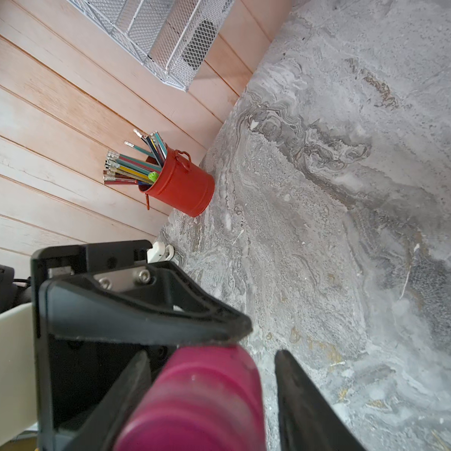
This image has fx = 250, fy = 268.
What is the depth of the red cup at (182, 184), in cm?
47.8
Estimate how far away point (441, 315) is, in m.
0.203
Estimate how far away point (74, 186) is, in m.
0.548
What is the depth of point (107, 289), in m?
0.103
